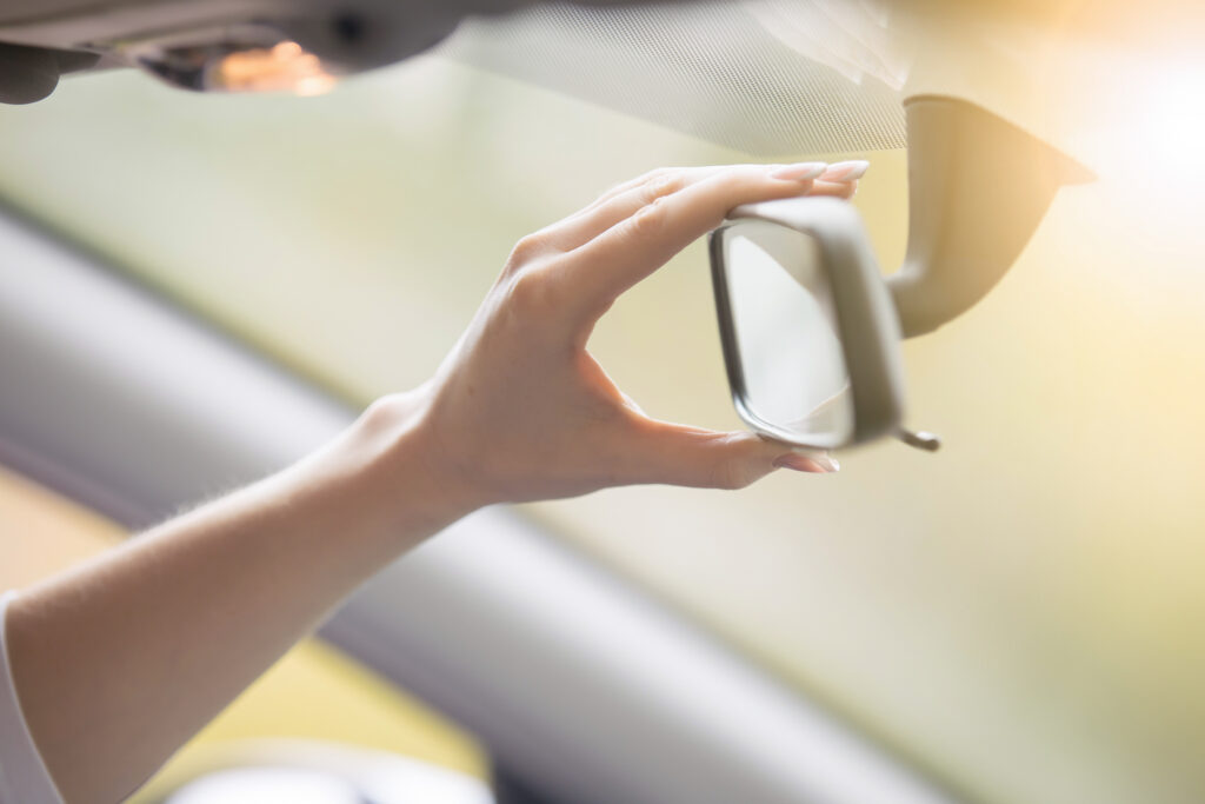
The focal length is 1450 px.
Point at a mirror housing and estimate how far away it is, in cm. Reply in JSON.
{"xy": [849, 309], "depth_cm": 37.4}
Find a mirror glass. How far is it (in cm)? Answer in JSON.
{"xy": [786, 334], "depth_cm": 45.8}
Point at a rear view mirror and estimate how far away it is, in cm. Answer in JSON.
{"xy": [806, 323], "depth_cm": 44.3}
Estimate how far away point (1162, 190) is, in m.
0.600
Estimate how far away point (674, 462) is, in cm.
46.2
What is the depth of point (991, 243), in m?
0.471
